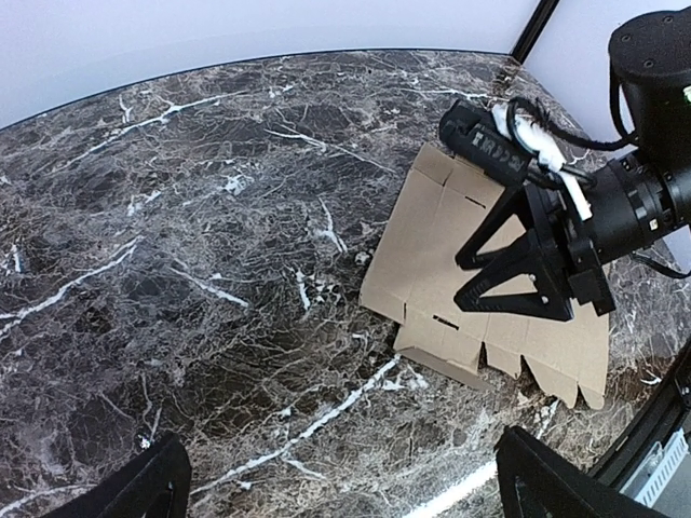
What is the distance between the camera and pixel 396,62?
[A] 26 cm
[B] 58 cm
[B]
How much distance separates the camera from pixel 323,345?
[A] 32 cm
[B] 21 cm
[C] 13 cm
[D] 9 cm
[A]
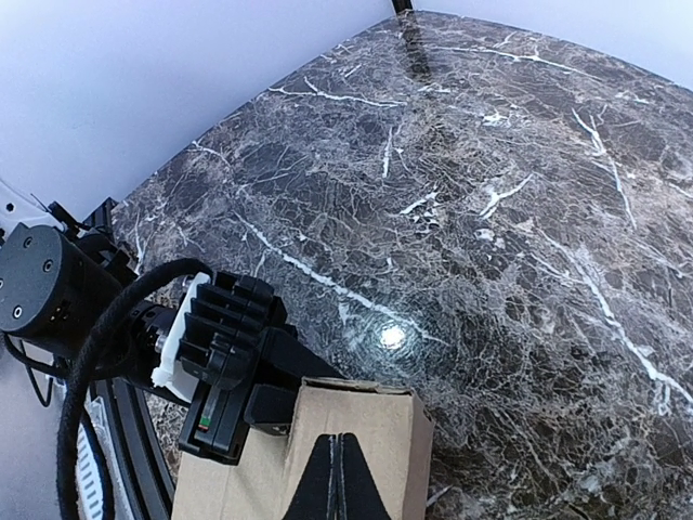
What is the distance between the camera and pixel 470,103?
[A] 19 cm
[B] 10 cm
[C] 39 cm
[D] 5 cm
[C]
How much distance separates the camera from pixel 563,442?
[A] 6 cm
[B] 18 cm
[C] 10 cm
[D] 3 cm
[B]
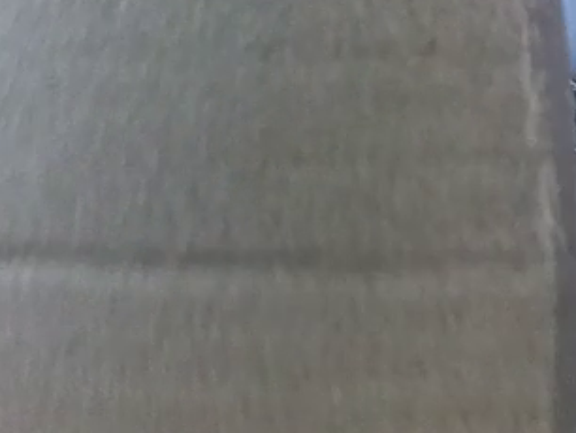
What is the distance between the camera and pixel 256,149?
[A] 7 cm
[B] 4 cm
[B]
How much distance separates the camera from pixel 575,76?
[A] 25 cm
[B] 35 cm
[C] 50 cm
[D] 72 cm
[D]
